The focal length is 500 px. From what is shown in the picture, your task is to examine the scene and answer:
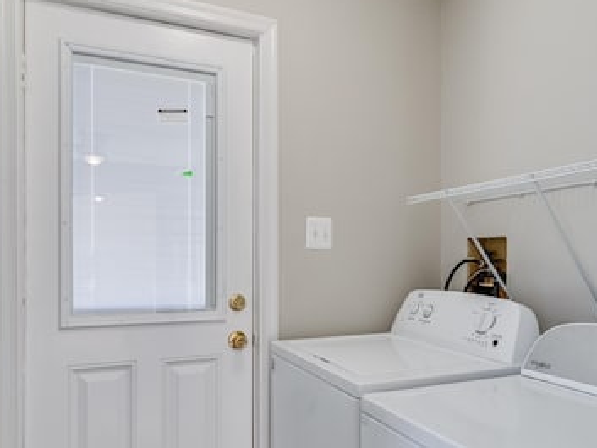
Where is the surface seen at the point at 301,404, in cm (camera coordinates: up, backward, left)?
(-58, -153, -1)

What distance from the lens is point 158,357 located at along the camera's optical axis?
1786mm

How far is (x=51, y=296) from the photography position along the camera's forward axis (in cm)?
169

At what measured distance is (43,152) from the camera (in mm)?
1715

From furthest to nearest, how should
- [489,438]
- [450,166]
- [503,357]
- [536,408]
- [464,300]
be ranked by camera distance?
[450,166] > [464,300] > [503,357] > [536,408] > [489,438]

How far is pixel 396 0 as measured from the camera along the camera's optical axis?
222 cm

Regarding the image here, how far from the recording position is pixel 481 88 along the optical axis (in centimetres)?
203

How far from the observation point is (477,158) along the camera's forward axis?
6.61ft

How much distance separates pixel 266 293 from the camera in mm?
1893

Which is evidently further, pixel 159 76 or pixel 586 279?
pixel 159 76

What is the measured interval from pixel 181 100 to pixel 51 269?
0.75 meters

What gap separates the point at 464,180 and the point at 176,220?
3.85 ft

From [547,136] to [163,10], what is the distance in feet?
4.57

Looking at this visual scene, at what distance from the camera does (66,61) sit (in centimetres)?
177

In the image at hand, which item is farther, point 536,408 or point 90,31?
point 90,31

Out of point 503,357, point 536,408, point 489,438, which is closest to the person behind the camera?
point 489,438

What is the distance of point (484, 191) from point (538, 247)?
304 millimetres

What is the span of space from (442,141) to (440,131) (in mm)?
47

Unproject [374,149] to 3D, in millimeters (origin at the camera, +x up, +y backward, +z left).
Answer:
(306, -2119, -328)

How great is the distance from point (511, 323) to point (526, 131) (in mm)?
747

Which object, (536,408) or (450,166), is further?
(450,166)

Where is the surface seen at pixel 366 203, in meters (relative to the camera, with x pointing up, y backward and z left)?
(0.08, -2.09, -0.29)

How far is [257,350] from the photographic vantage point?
6.23 ft
